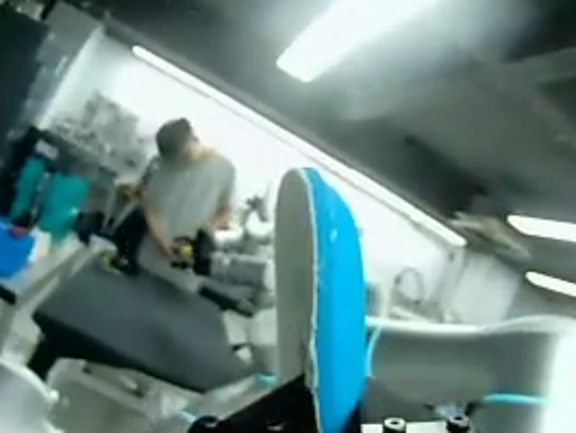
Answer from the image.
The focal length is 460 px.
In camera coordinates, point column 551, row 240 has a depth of 446 centimetres.
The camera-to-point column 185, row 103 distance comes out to 476 centimetres.
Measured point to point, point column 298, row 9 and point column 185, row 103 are 174 centimetres apart.
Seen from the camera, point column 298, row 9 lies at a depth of 359 centimetres.
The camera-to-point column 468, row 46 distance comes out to 289 centimetres.
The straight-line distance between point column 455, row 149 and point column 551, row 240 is 159 centimetres.
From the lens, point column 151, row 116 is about 467 centimetres away.
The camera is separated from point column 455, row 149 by 418 centimetres.
